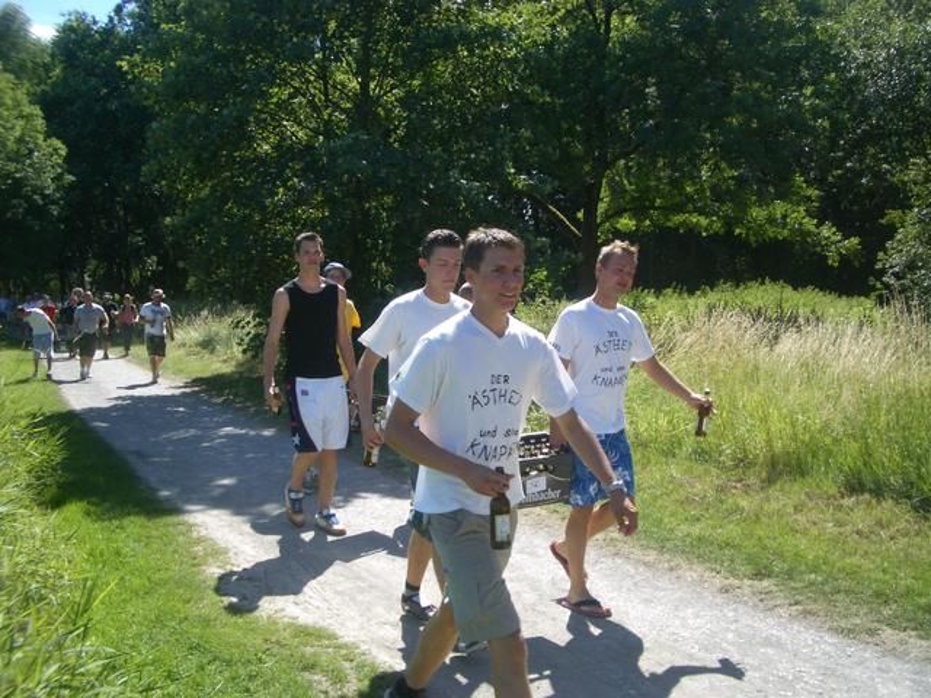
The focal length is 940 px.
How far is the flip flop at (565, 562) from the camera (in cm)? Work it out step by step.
Edge pixels: (553, 541), (587, 578)
True size ≈ 25.8 cm
Apparent size = √((587 − 553)² + (578 − 541)²) = 50 px
Depth = focal length × true size ÷ apparent size = 940 × 25.8 ÷ 50 = 485.0 cm
